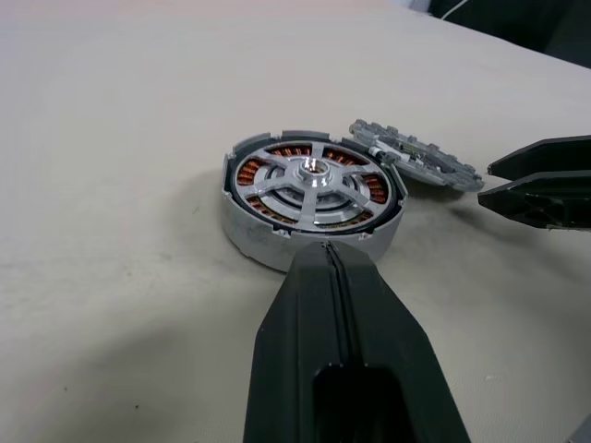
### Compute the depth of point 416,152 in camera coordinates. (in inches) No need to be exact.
8 inches

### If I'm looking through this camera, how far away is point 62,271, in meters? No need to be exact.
0.14 meters

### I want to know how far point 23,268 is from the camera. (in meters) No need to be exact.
0.14 meters

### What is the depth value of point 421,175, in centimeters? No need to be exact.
20 centimeters

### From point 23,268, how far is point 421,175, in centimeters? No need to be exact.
19 centimeters

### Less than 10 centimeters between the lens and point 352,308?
yep

